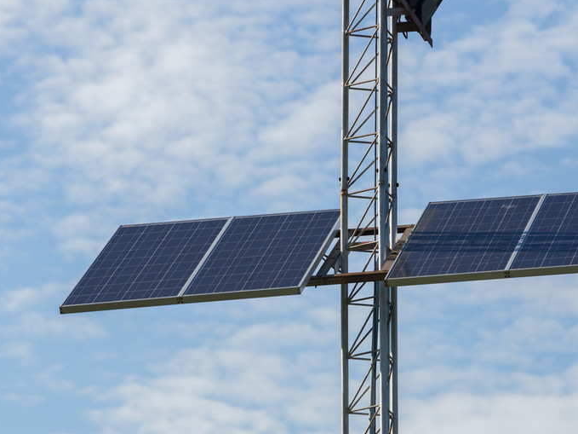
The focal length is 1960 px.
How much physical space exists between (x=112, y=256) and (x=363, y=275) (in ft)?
21.4

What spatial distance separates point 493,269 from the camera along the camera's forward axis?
4237 cm

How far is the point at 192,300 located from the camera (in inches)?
1730

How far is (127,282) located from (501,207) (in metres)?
8.81

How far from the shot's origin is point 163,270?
149 feet

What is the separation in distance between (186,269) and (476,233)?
669cm

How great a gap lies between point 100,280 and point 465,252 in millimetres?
8602

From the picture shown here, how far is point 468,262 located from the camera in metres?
42.9

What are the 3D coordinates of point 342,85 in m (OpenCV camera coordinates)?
(1.25, -3.05, 45.72)

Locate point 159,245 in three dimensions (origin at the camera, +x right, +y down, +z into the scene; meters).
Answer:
(-3.08, 0.69, 46.74)

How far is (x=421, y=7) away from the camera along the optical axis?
46262 millimetres

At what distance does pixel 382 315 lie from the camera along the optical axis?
44430 mm

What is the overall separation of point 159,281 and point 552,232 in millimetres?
8986

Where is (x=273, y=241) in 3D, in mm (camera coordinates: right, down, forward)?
(-355, 572, 45478)

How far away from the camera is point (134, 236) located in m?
47.5

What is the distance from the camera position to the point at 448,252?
43.5 m

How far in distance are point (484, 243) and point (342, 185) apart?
3.93m

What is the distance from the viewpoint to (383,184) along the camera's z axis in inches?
1767
